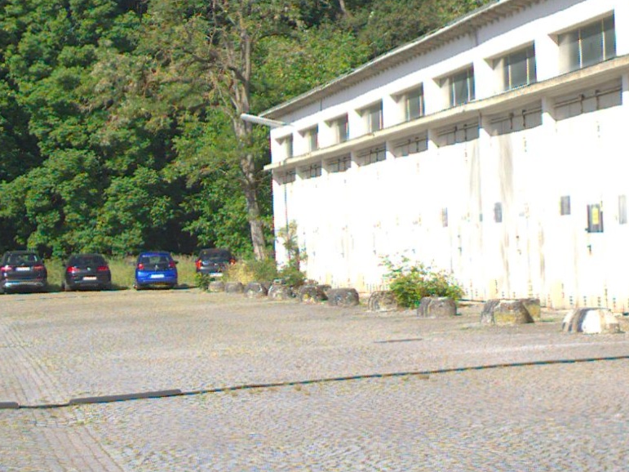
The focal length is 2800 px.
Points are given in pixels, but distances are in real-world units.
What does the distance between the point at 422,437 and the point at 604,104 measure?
26199 millimetres

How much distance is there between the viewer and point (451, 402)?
2539cm

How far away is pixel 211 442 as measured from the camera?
2249 centimetres

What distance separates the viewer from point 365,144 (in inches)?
2868

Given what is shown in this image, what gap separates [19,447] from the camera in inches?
898

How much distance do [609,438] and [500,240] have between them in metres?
36.8

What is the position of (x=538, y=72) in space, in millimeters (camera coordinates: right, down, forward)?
(4247, -3075, 53232)

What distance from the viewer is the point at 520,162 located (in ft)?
181

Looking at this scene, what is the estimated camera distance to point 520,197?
181 feet

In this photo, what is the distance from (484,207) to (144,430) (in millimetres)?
34428

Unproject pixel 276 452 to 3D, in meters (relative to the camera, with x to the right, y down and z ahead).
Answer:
(-0.28, 1.60, 20.70)

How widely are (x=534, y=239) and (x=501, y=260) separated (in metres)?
3.70

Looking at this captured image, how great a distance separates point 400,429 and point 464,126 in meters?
37.9

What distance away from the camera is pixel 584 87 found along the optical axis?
156 ft

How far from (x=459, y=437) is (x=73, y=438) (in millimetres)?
4319

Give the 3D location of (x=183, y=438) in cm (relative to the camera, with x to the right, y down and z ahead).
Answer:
(-110, 168, 2330)

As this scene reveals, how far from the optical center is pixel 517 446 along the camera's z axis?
791 inches

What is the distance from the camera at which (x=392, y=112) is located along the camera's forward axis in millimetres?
71527
